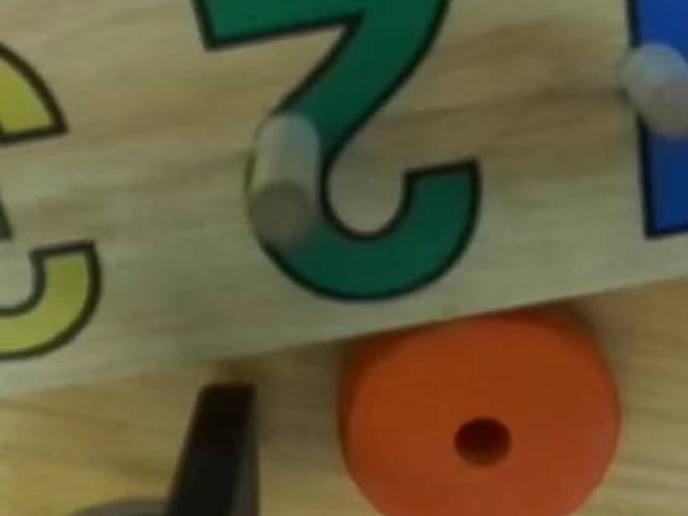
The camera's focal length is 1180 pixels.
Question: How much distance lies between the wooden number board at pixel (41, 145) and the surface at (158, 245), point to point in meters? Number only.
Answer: 0.018

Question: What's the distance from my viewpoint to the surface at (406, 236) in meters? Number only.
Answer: 0.141

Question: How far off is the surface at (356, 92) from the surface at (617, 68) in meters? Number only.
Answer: 0.029

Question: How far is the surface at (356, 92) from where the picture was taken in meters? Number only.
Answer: 0.134

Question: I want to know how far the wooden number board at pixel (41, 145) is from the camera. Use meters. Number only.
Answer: 0.136

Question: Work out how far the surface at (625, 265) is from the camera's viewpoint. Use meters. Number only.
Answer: 0.143

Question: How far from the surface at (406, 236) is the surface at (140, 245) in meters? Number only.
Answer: 0.032

